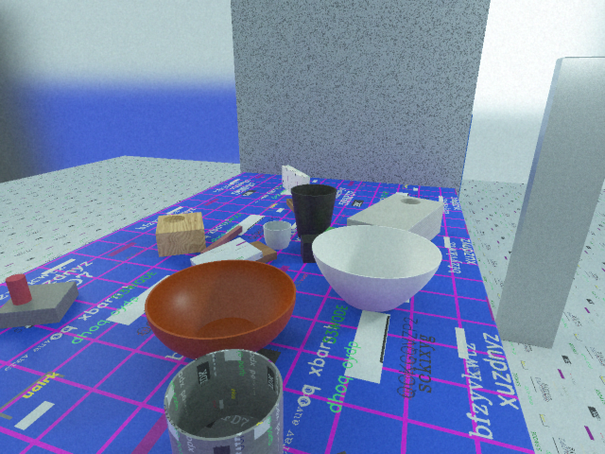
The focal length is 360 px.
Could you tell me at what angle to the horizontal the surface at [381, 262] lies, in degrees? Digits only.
55
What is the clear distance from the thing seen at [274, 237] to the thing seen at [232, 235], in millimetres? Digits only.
65
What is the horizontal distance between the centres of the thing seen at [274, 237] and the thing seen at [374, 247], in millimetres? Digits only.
205
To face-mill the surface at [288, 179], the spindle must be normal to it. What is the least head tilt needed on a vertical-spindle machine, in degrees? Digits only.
90
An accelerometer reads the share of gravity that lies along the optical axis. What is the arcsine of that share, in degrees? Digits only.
21
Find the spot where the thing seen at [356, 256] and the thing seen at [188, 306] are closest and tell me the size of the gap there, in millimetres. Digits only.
43
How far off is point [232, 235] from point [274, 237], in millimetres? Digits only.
95
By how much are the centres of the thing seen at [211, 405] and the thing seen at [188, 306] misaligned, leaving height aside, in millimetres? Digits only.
139
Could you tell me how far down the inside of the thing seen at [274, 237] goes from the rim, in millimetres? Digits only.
30
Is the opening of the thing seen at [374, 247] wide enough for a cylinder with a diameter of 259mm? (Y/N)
N
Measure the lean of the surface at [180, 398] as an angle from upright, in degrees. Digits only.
0
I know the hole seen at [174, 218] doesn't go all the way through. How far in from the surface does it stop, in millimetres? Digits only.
8
